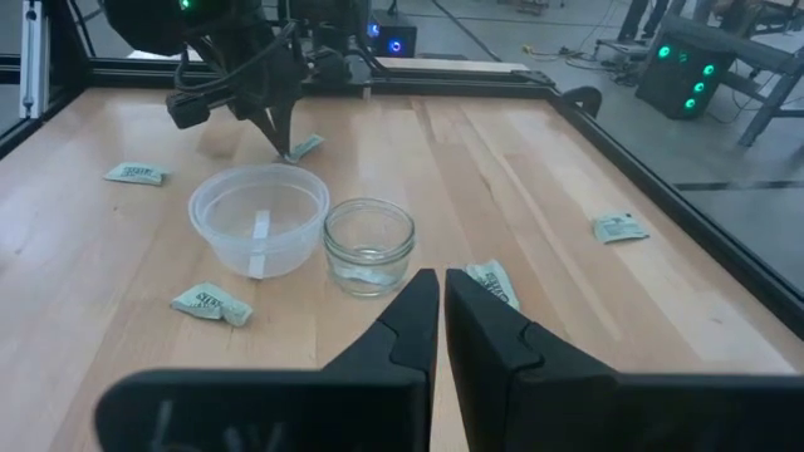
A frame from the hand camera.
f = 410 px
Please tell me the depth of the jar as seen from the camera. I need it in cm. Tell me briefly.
The camera is 34.2 cm from the jar.
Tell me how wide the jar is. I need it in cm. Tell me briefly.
About 6.5 cm, judging by the image.
